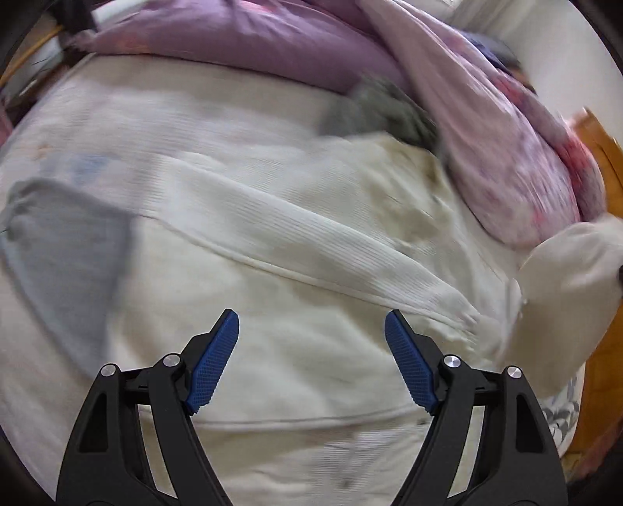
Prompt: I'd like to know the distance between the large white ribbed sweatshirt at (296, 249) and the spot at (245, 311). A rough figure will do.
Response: 59 mm

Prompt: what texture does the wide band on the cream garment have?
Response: fine ribbing

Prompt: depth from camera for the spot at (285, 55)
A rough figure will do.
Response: 263 mm

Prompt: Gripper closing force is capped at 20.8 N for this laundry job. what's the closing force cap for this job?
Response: The closing force cap is 20.8 N.

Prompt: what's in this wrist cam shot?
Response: A black gripper with blue finger pads is over a cream garment with a ribbed band, spread on a bed with pink and purple bedding behind it.

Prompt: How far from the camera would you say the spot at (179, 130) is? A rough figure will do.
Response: 190 mm

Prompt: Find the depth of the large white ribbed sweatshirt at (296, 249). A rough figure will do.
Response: 179 mm

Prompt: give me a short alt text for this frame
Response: Two-fingered gripper above a cream garment on a bed.

